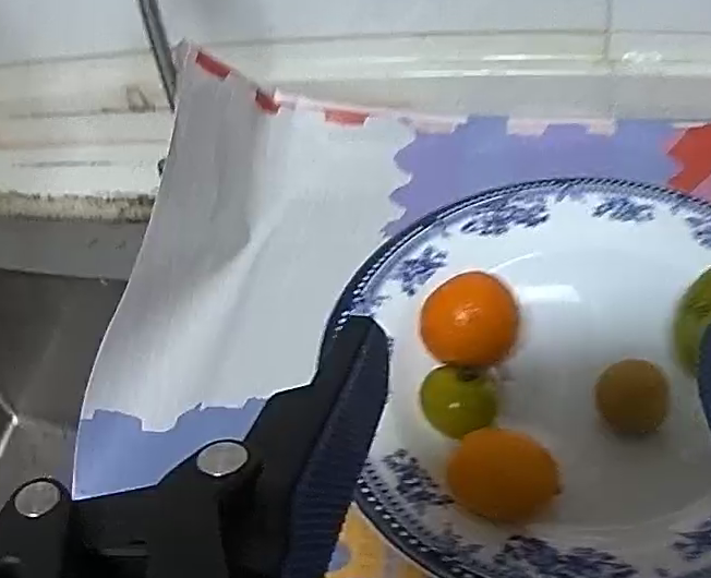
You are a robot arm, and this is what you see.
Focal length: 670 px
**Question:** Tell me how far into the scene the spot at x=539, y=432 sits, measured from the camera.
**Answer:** Roughly 24.5 cm.

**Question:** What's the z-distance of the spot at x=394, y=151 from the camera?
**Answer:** Roughly 37.6 cm.

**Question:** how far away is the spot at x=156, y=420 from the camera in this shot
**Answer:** Roughly 30.2 cm.

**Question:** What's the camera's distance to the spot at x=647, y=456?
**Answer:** Roughly 22.6 cm.

